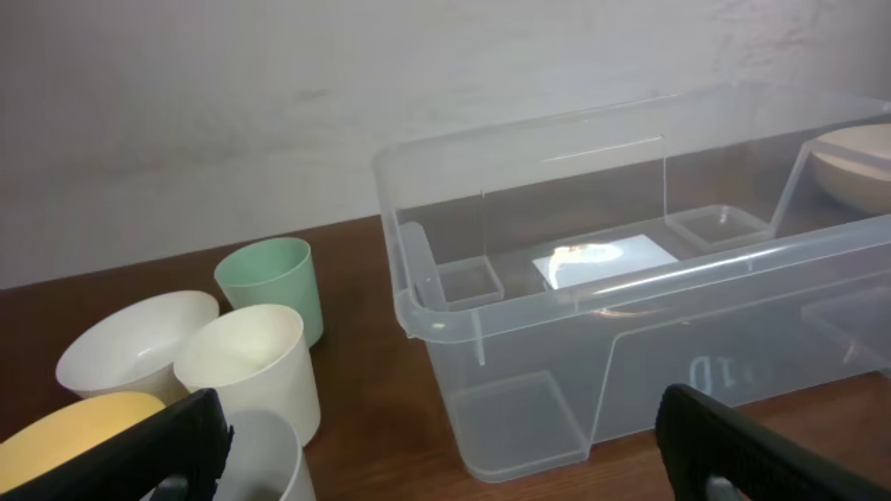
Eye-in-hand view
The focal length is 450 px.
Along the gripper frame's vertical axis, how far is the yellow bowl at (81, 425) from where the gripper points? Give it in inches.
6.4 inches down
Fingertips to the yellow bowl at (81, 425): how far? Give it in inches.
12.9 inches
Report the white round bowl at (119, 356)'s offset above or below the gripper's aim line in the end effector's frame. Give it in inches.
7.3 inches down
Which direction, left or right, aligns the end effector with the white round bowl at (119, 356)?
Left
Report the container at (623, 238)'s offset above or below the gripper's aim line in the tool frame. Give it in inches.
4.8 inches down
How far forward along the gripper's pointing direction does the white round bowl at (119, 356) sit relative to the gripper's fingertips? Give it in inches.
9.6 inches
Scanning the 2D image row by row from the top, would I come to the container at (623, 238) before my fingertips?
Yes
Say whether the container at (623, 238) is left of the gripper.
No
